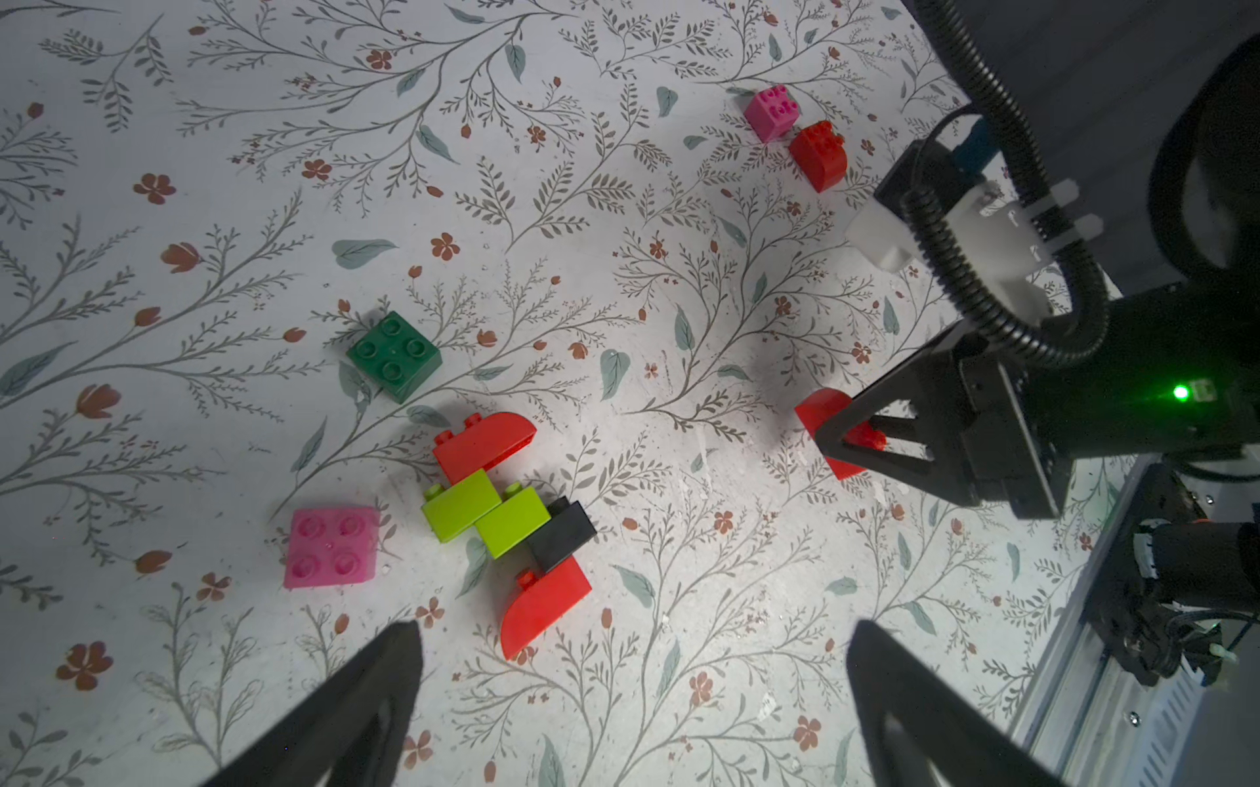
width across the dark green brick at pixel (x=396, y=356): 1.4 inches
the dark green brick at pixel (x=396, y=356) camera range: 8.9 inches
